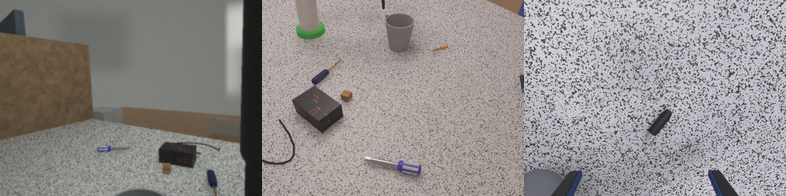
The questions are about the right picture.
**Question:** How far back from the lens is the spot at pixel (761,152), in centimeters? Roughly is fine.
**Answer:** Measured from the camera, the spot at pixel (761,152) is 24 centimeters away.

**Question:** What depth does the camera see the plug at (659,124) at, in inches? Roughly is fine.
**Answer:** From the lens, the plug at (659,124) is about 8 inches away.

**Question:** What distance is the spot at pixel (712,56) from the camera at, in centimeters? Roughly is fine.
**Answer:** The range from the camera to the spot at pixel (712,56) is 20 centimeters.

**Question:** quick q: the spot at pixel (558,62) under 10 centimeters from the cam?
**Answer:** No.

